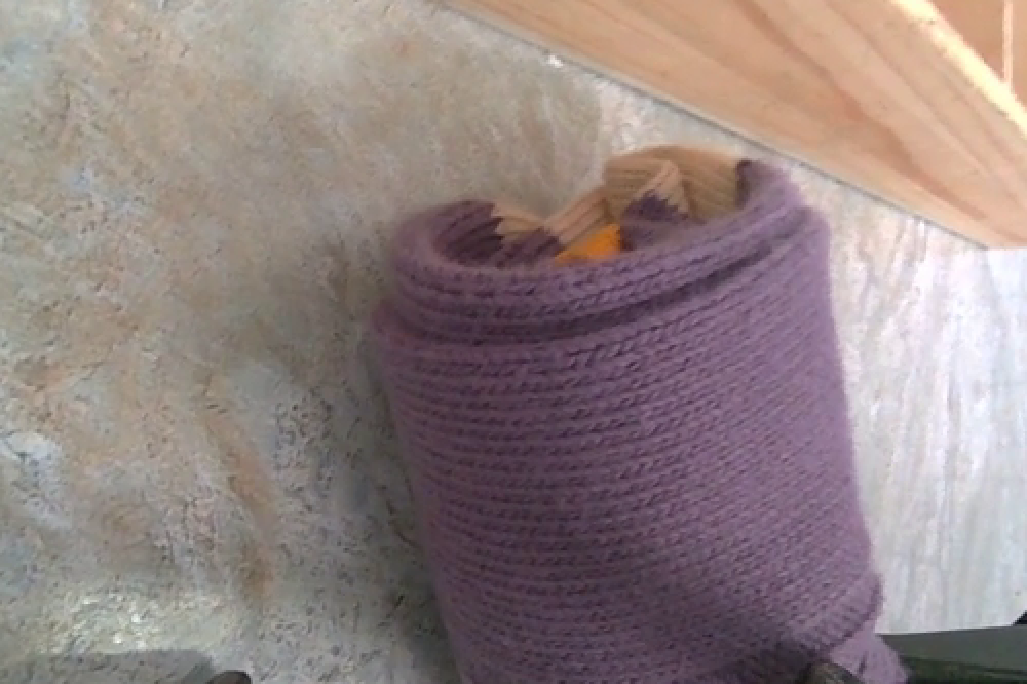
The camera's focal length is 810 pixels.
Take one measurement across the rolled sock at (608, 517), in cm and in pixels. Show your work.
Physical span ≈ 5.6 cm
Opposite edges: (429, 564), (853, 454)
Span in the image = √((853 − 429)² + (564 − 454)²) = 438 px
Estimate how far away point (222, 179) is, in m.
0.096
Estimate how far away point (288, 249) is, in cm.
10.3
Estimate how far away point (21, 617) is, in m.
0.081
